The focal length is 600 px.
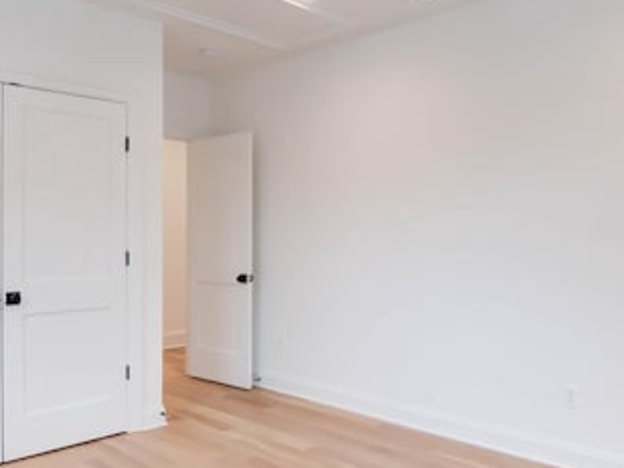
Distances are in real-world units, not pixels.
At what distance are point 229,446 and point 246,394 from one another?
4.21 feet

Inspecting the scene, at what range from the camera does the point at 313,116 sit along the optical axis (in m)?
4.92

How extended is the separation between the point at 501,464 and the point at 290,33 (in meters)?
3.27

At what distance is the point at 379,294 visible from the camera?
14.4 feet

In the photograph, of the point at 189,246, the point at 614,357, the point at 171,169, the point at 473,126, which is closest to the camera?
the point at 614,357

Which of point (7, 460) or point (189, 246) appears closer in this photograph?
point (7, 460)

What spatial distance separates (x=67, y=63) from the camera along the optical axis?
12.6ft

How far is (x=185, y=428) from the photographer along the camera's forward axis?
4.12 meters

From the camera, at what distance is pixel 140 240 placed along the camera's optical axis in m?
4.14

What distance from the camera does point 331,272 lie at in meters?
4.76

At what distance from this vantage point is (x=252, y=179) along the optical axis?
5.23 metres

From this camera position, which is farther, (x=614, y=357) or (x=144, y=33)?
(x=144, y=33)

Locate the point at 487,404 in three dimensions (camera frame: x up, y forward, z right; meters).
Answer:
(-1.08, 3.74, 1.11)

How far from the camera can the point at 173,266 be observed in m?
7.41

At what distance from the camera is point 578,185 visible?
11.2 feet

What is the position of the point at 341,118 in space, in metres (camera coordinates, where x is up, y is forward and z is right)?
(0.89, 4.70, 0.23)

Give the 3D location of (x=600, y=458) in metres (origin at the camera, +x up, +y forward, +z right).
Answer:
(-1.25, 3.23, 1.60)

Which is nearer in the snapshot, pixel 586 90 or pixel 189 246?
pixel 586 90

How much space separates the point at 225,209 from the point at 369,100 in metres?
1.66

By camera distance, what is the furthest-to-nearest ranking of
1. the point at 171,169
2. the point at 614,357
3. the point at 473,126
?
1. the point at 171,169
2. the point at 473,126
3. the point at 614,357

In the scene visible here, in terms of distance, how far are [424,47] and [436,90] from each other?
12.6 inches

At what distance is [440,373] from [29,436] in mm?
2612

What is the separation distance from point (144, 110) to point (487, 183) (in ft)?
7.66
